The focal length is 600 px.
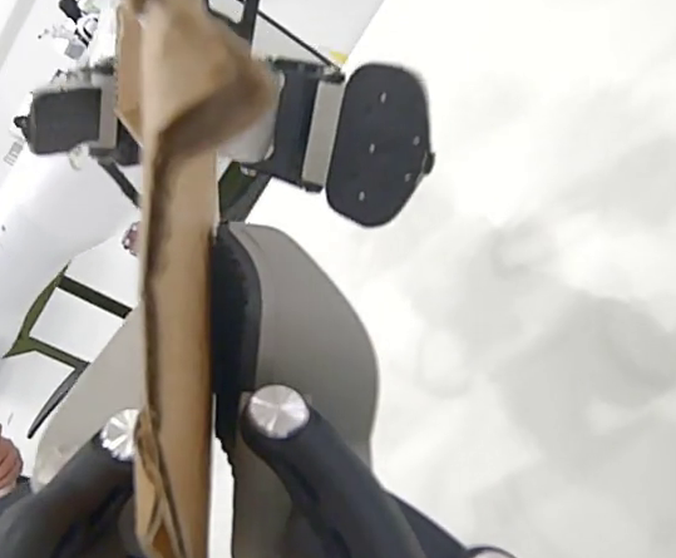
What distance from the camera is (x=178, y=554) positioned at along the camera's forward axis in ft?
0.261

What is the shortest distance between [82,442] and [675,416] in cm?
26.0

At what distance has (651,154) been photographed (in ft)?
1.088

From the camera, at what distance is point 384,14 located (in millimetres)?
679

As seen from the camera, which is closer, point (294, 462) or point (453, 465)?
point (294, 462)

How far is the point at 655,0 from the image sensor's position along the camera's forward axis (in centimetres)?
36.8

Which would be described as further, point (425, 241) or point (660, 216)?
point (425, 241)

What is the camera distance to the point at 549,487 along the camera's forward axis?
301 millimetres

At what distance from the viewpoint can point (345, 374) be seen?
0.099m

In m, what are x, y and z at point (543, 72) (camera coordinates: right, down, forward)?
(0.138, -0.142, 0.422)

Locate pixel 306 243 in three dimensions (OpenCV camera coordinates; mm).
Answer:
(-32, -39, 599)

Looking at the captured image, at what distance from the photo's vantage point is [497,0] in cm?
50.2

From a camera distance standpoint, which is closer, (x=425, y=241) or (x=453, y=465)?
(x=453, y=465)

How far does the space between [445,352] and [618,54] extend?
20.6 cm

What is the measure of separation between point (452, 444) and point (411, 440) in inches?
1.29

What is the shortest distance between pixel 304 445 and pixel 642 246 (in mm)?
282

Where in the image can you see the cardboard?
[178, 236]

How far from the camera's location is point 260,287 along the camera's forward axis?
0.323 feet
